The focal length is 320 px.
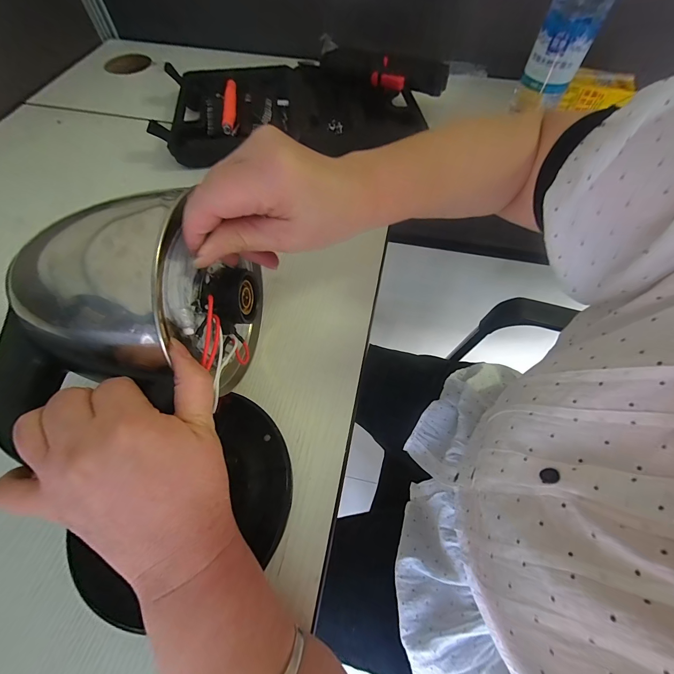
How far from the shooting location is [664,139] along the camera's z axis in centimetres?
19.2

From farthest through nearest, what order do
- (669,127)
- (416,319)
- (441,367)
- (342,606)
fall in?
(416,319), (441,367), (342,606), (669,127)

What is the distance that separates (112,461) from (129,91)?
636 millimetres

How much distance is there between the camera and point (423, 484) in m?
0.451

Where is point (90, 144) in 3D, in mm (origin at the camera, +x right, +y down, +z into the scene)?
(-348, -272, 444)

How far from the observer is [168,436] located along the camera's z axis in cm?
15.4

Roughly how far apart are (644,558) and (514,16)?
71.4 centimetres

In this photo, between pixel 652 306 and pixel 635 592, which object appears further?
pixel 652 306

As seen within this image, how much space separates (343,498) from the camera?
0.883m

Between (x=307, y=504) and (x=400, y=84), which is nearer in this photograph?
(x=307, y=504)

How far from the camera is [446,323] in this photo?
70.9 cm

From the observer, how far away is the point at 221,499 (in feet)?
0.551

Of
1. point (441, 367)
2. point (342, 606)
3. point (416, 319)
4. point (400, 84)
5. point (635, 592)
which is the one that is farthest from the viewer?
point (416, 319)

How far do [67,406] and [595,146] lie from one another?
13.56 inches

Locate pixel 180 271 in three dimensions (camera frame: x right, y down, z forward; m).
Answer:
(-0.090, -0.038, 0.181)

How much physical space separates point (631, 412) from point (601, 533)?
0.226 ft

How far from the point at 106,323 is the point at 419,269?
567 mm

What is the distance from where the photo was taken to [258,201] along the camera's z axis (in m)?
0.156

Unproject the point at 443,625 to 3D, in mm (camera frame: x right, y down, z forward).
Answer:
(115, 313, 343)

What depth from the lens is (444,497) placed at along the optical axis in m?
0.393

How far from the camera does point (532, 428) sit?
21.7 cm

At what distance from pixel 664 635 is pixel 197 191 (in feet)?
0.910

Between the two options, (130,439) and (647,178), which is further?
(647,178)
